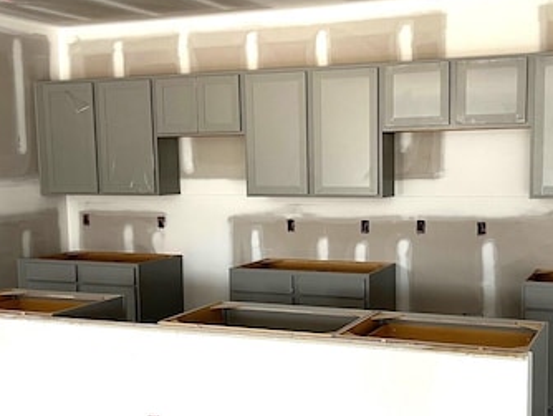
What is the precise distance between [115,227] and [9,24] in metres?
1.68

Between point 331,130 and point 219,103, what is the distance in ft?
2.81

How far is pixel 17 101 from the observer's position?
19.1 feet

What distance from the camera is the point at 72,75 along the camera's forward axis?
6172mm

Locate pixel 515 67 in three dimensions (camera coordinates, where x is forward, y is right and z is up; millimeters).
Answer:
(4467, 1431, 839)

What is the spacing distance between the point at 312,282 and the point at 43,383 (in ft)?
6.28

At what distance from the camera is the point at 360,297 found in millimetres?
4647

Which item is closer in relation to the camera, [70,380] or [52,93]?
[70,380]

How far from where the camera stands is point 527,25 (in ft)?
15.5

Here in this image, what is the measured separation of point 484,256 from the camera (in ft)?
16.4

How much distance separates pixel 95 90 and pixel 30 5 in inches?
28.4

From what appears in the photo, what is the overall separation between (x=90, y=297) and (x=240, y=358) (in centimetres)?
121

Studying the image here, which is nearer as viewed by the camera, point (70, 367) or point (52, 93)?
point (70, 367)

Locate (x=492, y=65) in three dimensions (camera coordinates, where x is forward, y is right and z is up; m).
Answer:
(4.52, 1.31, 0.86)

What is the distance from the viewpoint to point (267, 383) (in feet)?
9.53

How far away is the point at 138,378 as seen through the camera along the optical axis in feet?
10.4

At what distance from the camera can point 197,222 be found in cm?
586

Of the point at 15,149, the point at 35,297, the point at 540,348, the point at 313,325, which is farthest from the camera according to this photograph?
the point at 15,149

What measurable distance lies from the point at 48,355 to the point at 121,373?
14.7 inches

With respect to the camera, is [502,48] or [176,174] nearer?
[502,48]

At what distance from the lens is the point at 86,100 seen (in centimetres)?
572

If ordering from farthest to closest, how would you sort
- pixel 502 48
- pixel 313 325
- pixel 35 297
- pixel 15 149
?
pixel 15 149, pixel 502 48, pixel 35 297, pixel 313 325

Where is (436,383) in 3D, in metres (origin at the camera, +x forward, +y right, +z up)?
(2.61, 0.57, -0.62)
